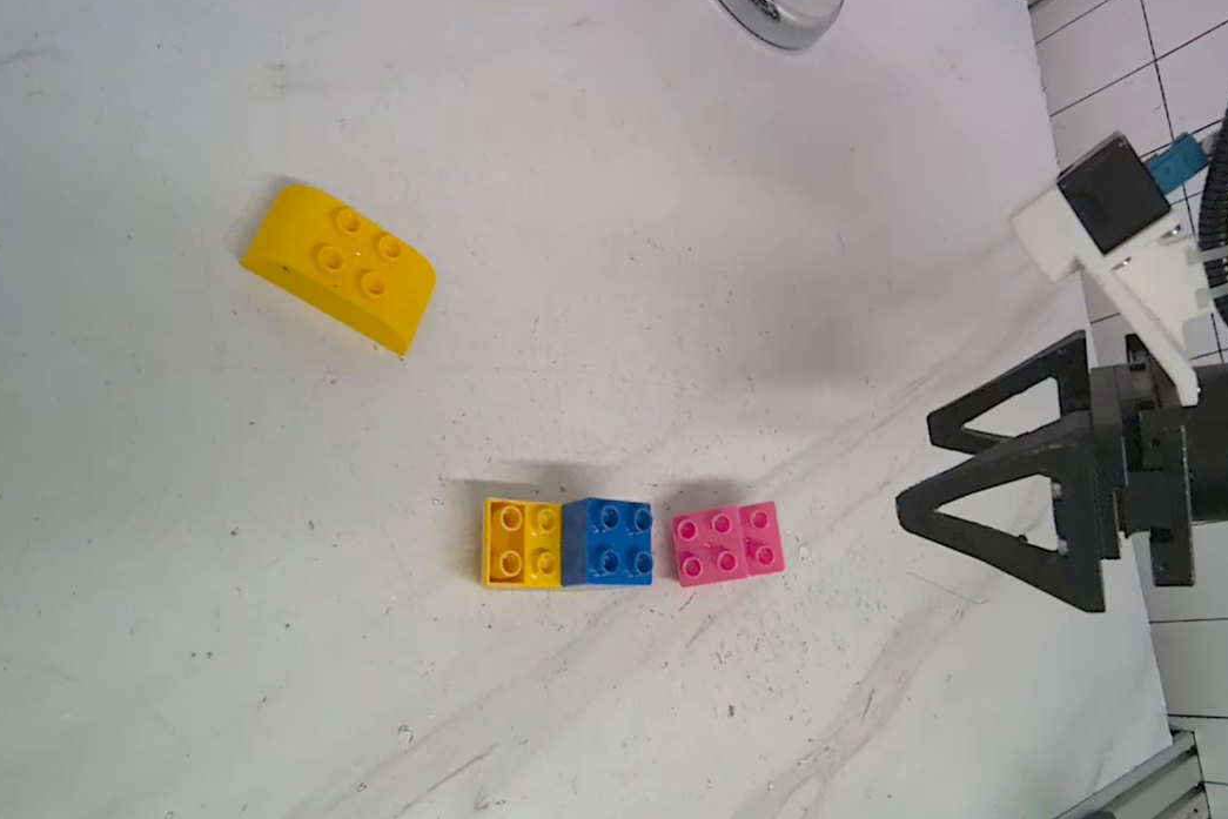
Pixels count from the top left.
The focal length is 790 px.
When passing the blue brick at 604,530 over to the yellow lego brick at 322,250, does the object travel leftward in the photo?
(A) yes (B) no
A
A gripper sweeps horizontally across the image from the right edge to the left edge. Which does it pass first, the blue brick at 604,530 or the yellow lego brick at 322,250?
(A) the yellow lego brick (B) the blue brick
B
